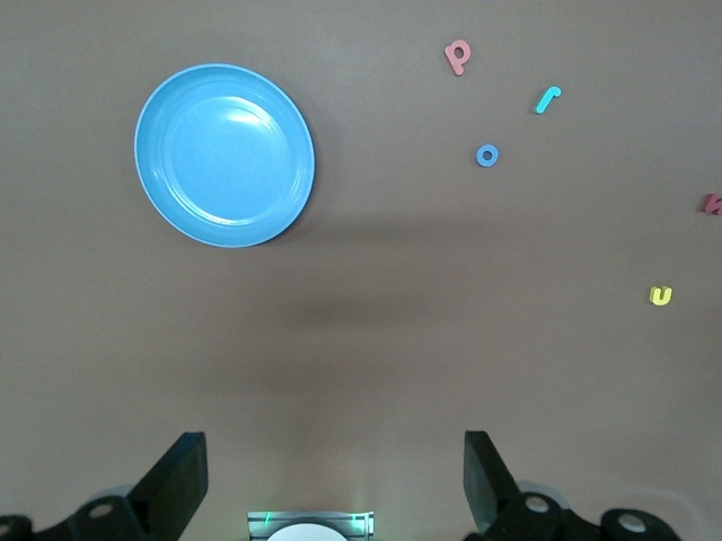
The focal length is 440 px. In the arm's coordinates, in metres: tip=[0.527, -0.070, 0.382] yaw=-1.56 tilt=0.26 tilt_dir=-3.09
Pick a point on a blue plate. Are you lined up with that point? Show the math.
Blue plate: pixel (223, 147)
Spot straight below the gripper: (351, 218)
Gap right in the image ~ -0.143 m
Gap up in the image ~ 0.088 m
Image right, in the arm's axes = (cos(yaw), sin(yaw)) = (cos(-1.56), sin(-1.56)) = (0.011, -1.000)
Image up, in the arm's axes = (-sin(yaw), cos(yaw)) = (1.000, 0.011)
Move = gap right * image right + gap up * image up = -0.143 * (0.011, -1.000) + 0.088 * (1.000, 0.011) = (0.086, 0.144) m
Target = tip + move = (0.527, -0.070) + (0.086, 0.144) = (0.613, 0.074) m
Distance to move = sqrt(0.086**2 + 0.144**2) = 0.168 m
Lined up (within 0.02 m)? 0.168 >= 0.02, so no
